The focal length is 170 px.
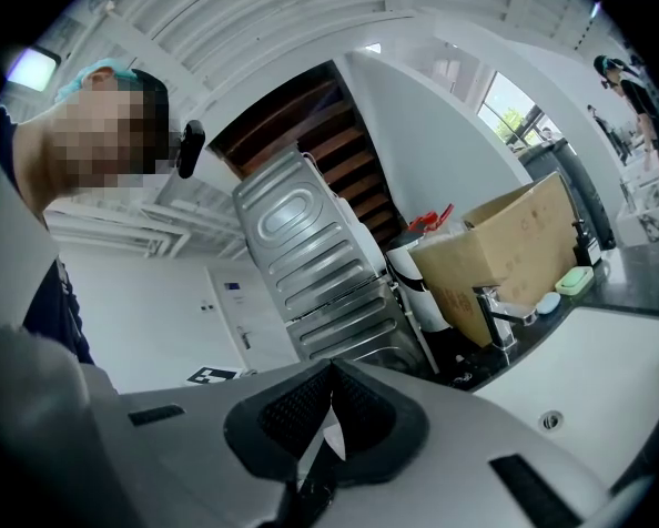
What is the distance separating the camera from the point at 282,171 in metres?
0.80

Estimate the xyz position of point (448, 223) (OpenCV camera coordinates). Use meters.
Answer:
(0.455, -0.161, 0.552)

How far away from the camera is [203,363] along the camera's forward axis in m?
1.35

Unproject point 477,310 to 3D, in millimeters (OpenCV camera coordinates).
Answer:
(464, 139, 406)

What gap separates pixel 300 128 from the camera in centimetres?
131.3

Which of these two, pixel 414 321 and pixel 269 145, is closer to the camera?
pixel 414 321

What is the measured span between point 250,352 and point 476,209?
8.861 feet

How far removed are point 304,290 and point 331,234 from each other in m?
0.27

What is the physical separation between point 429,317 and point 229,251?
2.84 m

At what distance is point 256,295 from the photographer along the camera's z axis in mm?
2752

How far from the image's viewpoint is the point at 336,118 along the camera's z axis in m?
1.29

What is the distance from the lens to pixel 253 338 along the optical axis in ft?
7.11

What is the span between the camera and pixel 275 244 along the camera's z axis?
771 mm

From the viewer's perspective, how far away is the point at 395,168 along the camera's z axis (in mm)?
1604

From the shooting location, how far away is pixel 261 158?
4.558 feet

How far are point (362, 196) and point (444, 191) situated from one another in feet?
3.33

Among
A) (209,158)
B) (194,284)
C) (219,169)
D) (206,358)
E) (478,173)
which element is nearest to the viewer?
(478,173)

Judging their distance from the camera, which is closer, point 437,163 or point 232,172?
point 437,163

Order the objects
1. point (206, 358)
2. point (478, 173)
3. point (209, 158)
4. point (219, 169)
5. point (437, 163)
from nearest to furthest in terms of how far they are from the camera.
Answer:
point (478, 173)
point (437, 163)
point (209, 158)
point (219, 169)
point (206, 358)

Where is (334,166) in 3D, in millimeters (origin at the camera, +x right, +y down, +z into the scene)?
(49, -1050, 1677)

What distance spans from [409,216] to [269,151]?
178.1cm

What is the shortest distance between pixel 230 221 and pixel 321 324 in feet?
6.50

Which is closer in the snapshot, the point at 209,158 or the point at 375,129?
the point at 209,158
